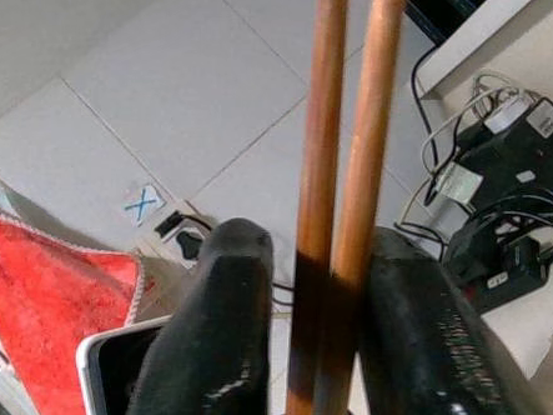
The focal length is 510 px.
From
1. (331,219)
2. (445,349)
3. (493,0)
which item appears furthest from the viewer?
(493,0)

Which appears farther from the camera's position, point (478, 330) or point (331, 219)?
point (331, 219)

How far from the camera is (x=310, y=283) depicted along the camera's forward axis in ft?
0.29

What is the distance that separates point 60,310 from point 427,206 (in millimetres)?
589

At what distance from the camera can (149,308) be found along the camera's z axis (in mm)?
801

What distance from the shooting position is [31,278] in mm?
743

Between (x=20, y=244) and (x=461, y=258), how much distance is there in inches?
24.20

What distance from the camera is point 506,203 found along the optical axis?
59.0cm

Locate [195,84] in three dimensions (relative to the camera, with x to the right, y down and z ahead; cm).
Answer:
(-14.1, -21.3, 85.6)

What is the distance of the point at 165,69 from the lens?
2.798 feet

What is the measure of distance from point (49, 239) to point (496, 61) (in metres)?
0.71

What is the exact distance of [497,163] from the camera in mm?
625

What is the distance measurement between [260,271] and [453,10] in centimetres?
77.5

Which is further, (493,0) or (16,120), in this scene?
(16,120)

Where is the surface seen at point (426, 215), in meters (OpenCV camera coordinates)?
(0.239, 0.012, 0.804)

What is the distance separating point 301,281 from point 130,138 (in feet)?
2.62

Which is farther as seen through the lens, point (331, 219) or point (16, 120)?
point (16, 120)

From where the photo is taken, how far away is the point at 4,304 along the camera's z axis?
74.6cm

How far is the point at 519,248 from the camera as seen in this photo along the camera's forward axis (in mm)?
526

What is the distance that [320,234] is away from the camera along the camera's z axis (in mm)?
86

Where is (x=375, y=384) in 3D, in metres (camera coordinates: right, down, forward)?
(0.014, 0.025, 0.072)

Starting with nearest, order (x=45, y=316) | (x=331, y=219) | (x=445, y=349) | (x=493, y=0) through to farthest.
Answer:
(x=445, y=349)
(x=331, y=219)
(x=493, y=0)
(x=45, y=316)

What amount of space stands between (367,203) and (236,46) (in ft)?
2.77
